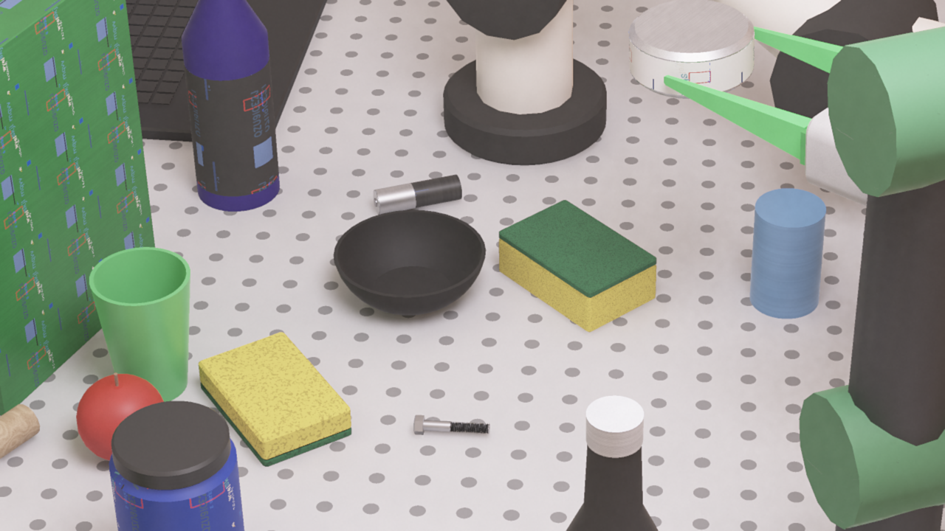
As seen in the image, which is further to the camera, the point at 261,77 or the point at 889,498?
the point at 261,77

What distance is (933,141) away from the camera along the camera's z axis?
1246 mm

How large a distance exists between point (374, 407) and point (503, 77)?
369 mm

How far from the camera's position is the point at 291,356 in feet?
5.649

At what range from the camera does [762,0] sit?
1.788 meters

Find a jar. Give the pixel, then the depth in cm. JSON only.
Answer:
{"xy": [175, 470], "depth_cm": 146.3}

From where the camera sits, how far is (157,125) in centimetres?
201.3

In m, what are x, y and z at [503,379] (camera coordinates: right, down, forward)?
(0.023, 0.084, 1.736)

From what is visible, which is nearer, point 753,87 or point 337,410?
point 337,410

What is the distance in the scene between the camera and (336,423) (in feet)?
5.485

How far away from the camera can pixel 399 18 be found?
2178mm

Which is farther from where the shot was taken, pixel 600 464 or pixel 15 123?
pixel 15 123

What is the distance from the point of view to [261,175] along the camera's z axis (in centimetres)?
191.3

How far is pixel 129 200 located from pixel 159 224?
128 mm

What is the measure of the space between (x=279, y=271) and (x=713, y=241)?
0.345 meters

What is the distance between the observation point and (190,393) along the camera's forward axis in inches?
68.10

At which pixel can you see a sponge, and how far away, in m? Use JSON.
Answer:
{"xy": [577, 265], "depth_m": 1.785}

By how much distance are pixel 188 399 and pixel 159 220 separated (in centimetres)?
23.8

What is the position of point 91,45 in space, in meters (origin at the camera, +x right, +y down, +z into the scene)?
(-0.272, -0.157, 1.685)
